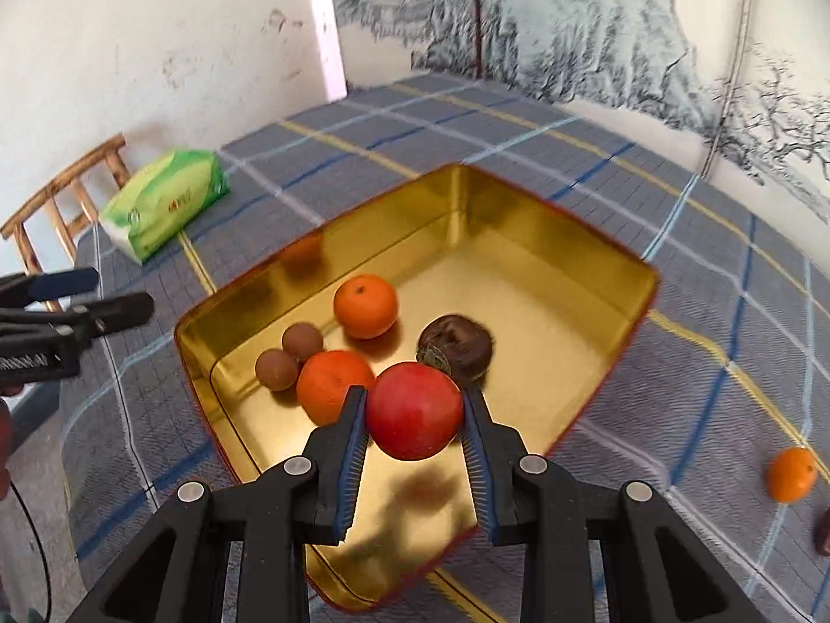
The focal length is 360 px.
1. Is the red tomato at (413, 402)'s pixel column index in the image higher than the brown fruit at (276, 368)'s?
yes
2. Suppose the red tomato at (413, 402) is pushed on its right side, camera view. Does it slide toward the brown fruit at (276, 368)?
yes
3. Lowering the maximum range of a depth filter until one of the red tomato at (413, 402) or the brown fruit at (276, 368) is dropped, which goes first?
the brown fruit
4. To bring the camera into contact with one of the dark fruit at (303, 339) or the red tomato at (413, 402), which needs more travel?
the dark fruit
